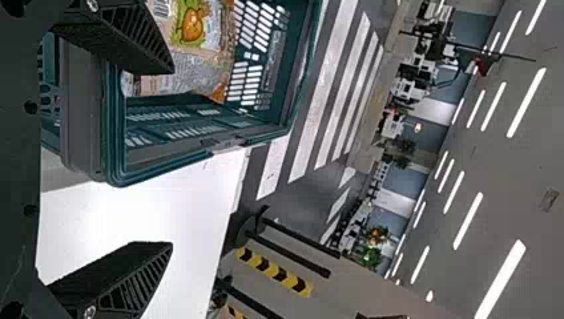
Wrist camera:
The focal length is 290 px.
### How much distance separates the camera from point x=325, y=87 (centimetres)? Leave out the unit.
337.5

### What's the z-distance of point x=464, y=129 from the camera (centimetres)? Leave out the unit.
983.4

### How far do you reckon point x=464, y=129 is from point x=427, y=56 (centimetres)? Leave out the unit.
300.1

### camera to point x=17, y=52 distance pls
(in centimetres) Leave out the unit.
12.2

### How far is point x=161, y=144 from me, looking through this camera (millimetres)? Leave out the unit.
267

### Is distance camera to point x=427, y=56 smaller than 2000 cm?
Yes

